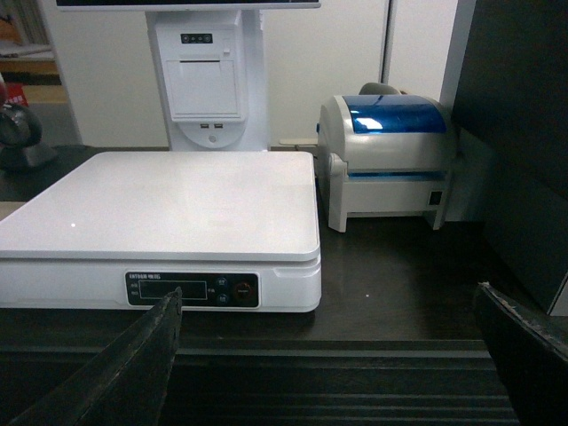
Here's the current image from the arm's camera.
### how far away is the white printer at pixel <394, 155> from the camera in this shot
about 47.7 centimetres

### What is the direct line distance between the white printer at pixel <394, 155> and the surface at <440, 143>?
about 6.4 centimetres

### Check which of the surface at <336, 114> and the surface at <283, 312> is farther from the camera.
the surface at <336, 114>

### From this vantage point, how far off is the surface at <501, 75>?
about 36.7 centimetres

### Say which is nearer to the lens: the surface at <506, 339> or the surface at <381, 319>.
the surface at <506, 339>

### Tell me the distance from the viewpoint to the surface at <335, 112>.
about 50.9 centimetres

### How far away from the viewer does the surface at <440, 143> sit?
about 47.6 centimetres

